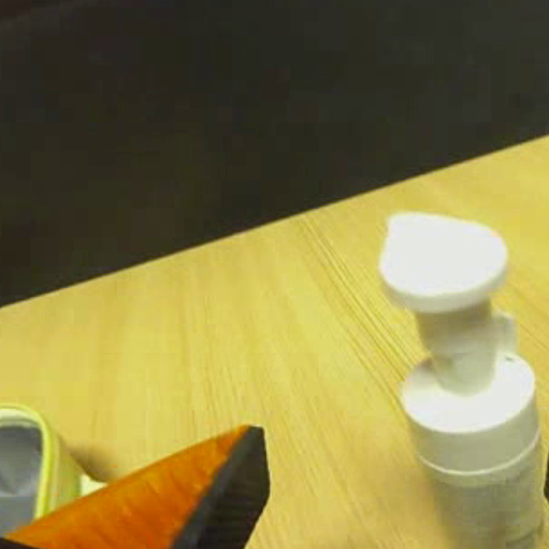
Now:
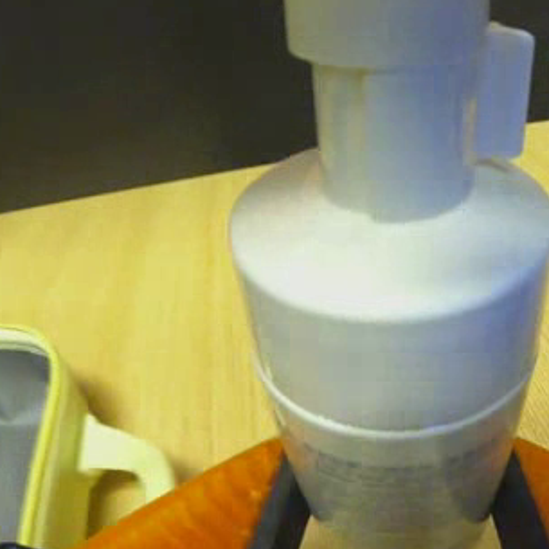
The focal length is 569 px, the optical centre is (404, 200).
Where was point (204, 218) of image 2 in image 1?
[175, 294]
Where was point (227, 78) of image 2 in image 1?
[178, 159]
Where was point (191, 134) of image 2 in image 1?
[149, 211]
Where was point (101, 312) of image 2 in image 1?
[88, 388]
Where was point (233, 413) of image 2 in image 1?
hidden
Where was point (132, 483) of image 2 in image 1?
hidden
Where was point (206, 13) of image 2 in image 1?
[143, 95]
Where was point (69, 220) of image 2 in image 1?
[47, 306]
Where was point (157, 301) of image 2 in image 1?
[139, 371]
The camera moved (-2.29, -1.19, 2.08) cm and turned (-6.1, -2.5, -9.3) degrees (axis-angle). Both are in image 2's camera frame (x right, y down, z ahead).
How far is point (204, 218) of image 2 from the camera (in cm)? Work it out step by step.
Same point in image 1: (175, 294)
Lens distortion: too large to triangulate
Depth ≈ 51.1 cm
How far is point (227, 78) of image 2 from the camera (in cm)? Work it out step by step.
Same point in image 1: (178, 159)
Lens distortion: too large to triangulate
Depth ≈ 52.7 cm
